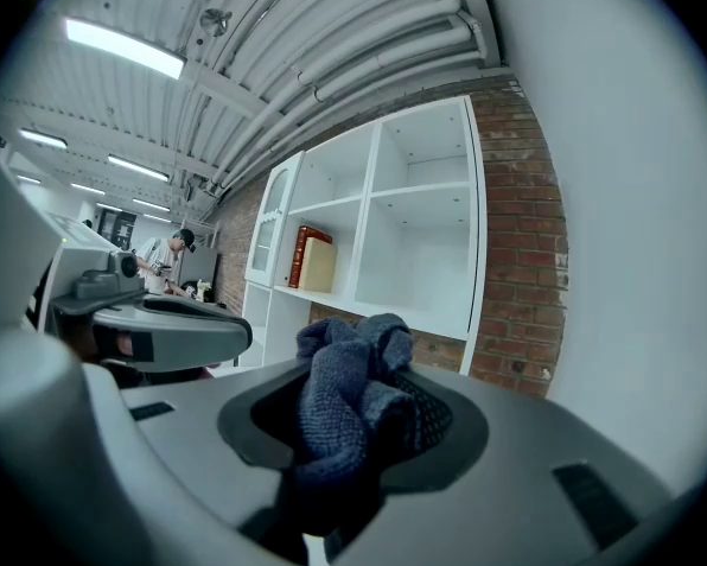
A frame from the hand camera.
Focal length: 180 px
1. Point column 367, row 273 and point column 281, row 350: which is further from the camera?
point column 281, row 350
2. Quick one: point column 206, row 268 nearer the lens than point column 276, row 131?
no
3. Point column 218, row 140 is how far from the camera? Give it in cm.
165.7 cm
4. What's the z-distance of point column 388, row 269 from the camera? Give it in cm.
59.6 cm
